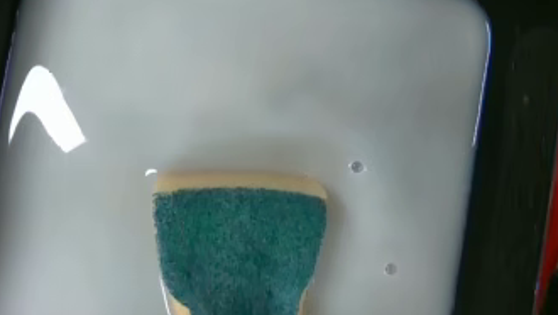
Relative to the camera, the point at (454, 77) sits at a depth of 20.1 cm.
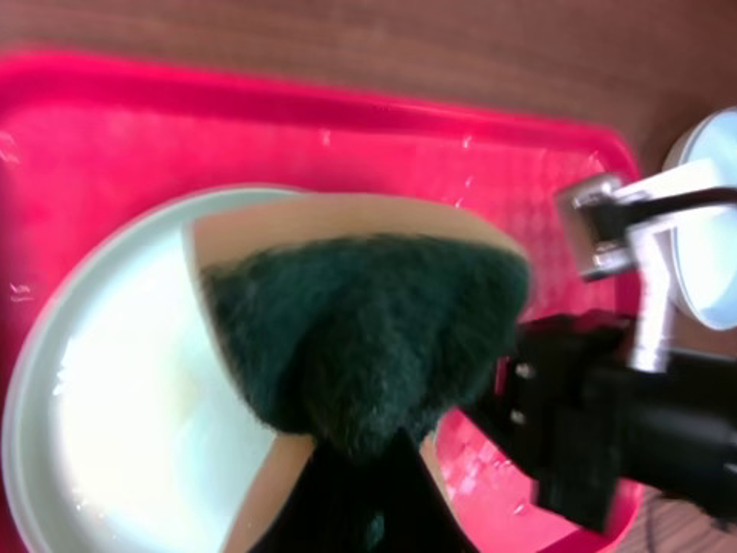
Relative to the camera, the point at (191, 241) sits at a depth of 21.0 cm.
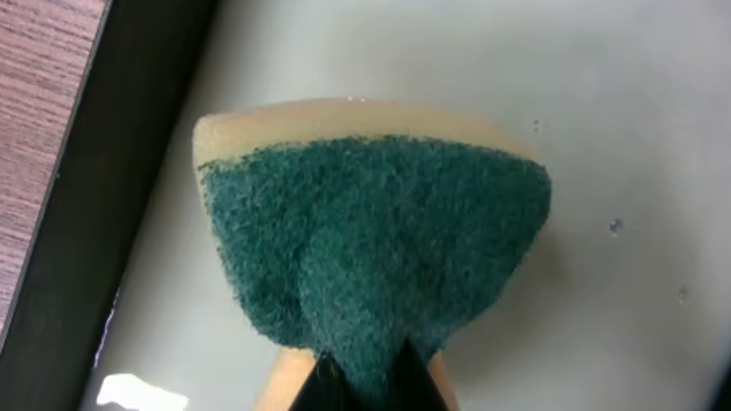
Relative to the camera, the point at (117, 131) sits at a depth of 11.4 cm.
